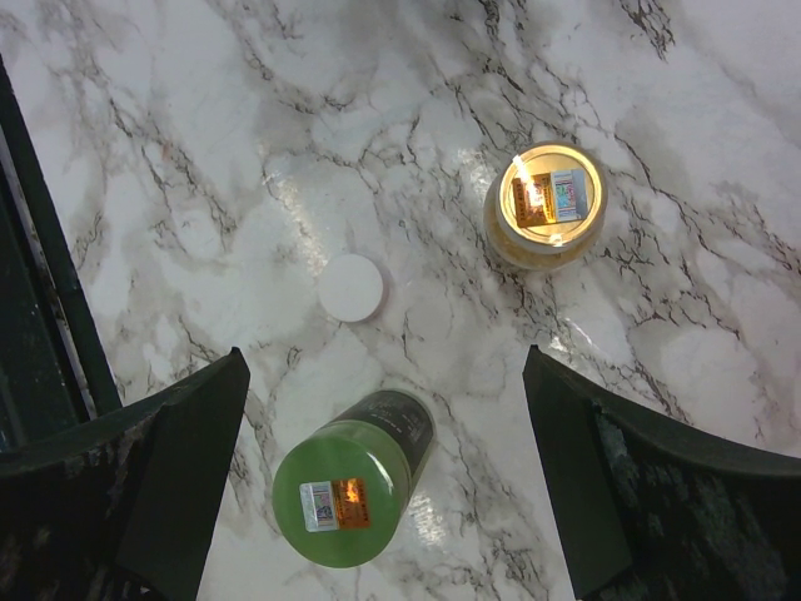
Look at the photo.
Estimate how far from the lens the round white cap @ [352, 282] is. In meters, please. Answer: 0.277 meters
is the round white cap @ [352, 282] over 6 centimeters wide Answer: no
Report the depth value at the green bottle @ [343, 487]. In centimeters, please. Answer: 17.8 centimeters
